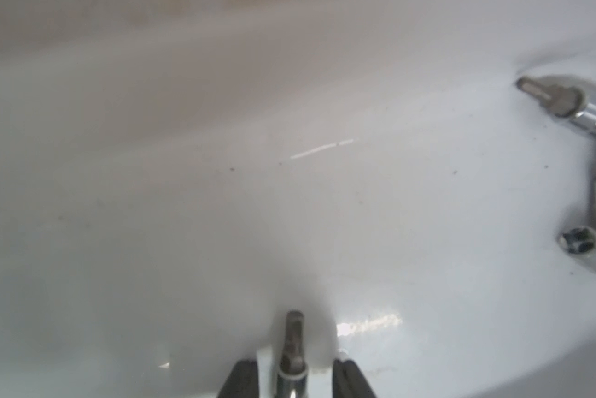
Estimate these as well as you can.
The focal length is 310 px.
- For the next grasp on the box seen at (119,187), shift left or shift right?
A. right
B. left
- B
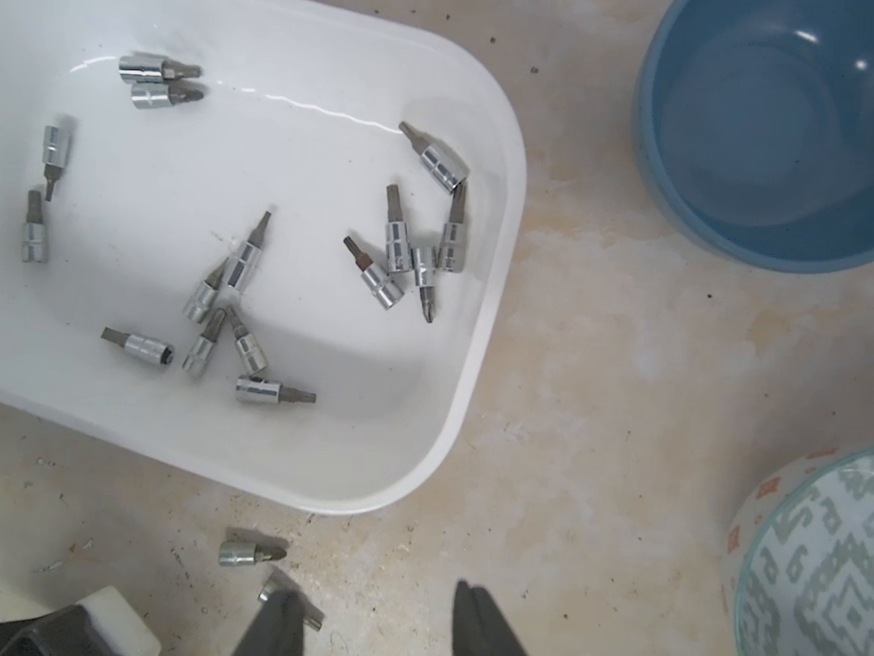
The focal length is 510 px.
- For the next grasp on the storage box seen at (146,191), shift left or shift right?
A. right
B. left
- B
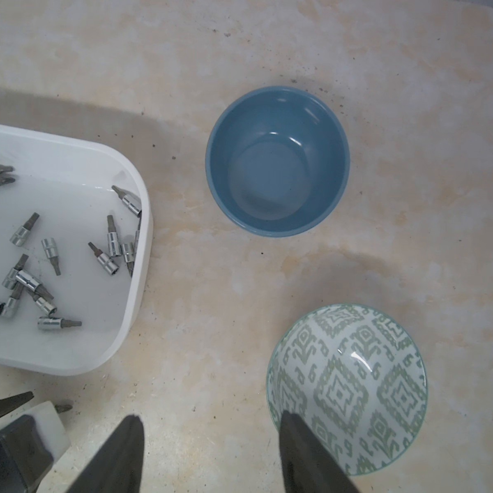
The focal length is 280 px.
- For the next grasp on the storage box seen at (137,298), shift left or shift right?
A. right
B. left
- B
